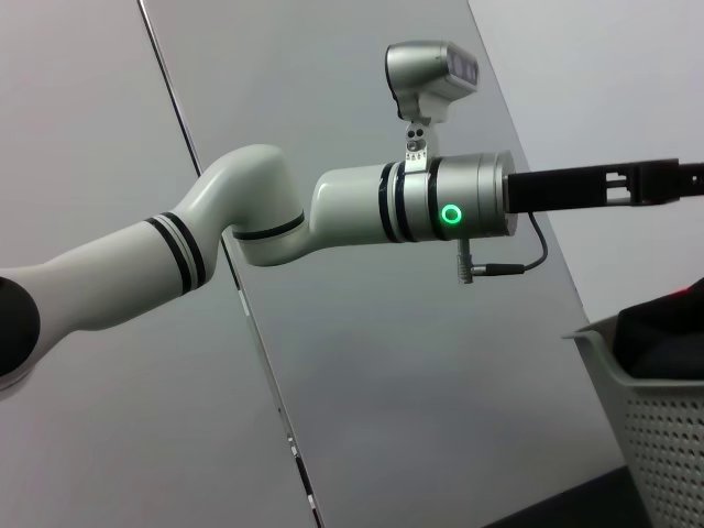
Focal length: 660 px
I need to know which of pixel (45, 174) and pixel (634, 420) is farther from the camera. pixel (45, 174)
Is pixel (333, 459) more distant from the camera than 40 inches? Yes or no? no
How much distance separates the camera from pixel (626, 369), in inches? 18.2 inches
